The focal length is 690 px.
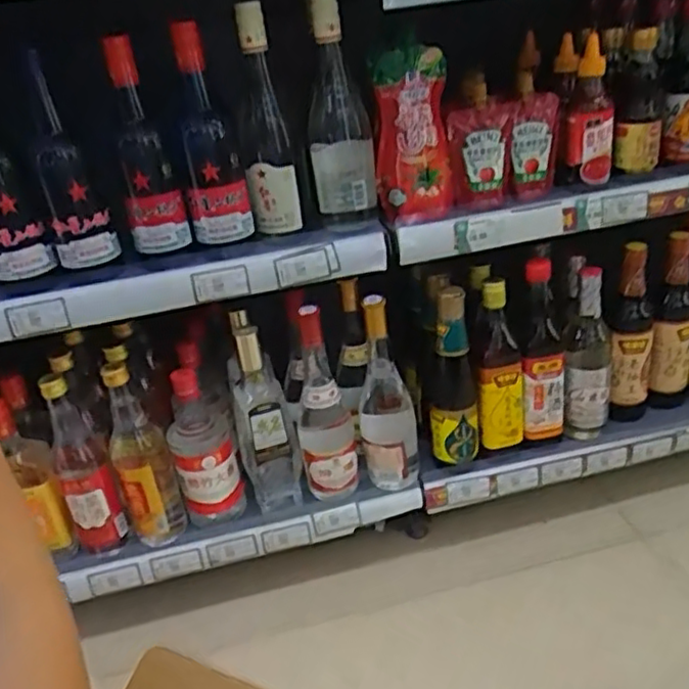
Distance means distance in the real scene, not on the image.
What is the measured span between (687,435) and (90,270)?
0.84m

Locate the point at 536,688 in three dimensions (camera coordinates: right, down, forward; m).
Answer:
(0.224, 0.401, 0.808)

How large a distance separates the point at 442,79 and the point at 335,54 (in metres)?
0.12

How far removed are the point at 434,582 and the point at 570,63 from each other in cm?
70.0

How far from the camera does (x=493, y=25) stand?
2.686ft

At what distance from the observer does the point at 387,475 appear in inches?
36.77

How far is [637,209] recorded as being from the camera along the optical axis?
0.88 m

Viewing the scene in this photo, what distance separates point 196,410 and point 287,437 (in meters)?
0.12

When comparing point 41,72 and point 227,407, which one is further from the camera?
point 227,407

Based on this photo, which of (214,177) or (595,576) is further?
(595,576)

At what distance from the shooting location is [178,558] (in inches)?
34.90

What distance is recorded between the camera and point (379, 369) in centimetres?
89.0

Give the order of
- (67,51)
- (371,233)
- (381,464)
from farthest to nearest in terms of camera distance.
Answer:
(381,464)
(371,233)
(67,51)

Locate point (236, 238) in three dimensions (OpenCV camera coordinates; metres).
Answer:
(-0.125, -0.122, 0.800)

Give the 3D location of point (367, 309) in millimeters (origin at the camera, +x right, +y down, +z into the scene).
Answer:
(28, -43, 835)

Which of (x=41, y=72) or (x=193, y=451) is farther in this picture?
(x=193, y=451)

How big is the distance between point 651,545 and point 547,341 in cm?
31.9

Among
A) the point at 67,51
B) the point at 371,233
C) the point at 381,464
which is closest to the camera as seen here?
the point at 67,51

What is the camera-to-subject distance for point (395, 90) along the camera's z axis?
2.586 ft

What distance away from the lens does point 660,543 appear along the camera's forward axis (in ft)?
3.12

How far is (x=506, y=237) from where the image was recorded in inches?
34.02

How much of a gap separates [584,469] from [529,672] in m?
0.29

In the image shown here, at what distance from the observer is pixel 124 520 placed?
34.52 inches
